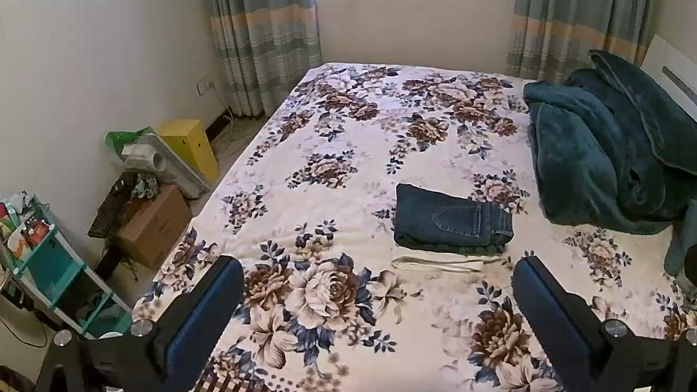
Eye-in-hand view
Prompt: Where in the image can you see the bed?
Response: (352, 147)

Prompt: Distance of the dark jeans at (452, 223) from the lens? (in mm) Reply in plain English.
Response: Its depth is about 764mm.

